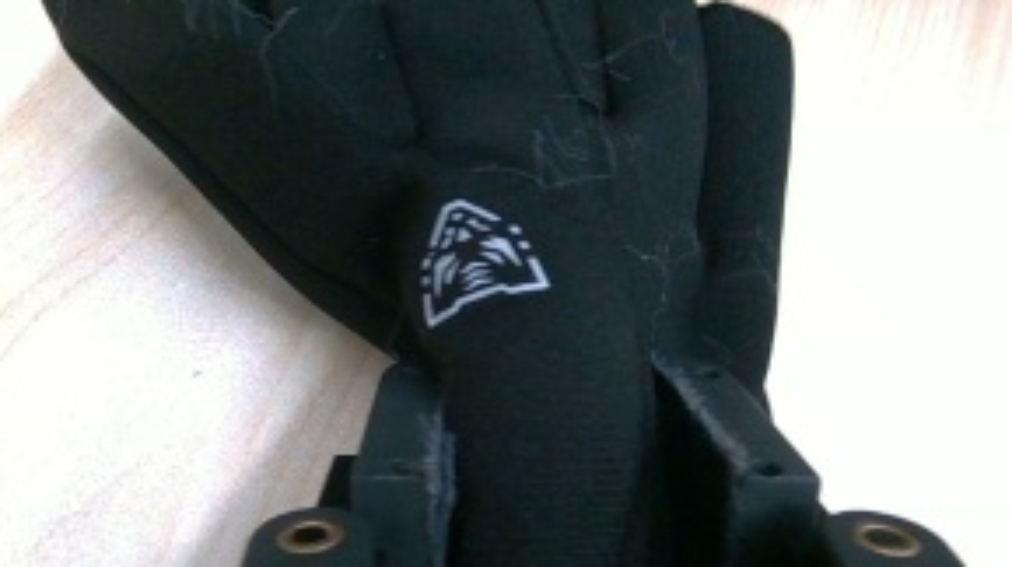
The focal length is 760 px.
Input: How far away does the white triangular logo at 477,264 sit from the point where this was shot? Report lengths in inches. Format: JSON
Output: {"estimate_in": 3.5}
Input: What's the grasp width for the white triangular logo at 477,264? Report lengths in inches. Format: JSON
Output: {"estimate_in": 0.5}
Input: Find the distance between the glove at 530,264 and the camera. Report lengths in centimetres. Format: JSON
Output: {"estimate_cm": 8.7}
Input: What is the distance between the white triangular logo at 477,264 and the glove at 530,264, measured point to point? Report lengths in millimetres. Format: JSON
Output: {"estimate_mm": 6}
